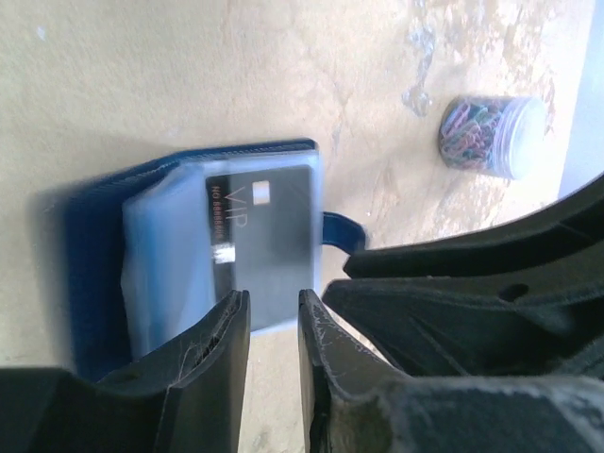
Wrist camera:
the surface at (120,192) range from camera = 163 mm.
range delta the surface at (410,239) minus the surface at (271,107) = 124 mm.
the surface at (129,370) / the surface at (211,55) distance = 142 mm.
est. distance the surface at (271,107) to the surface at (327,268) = 112 mm.
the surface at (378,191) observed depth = 281 mm.
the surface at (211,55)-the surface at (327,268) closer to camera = The surface at (211,55).
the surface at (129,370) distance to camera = 74 mm.
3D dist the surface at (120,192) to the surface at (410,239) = 229 mm.
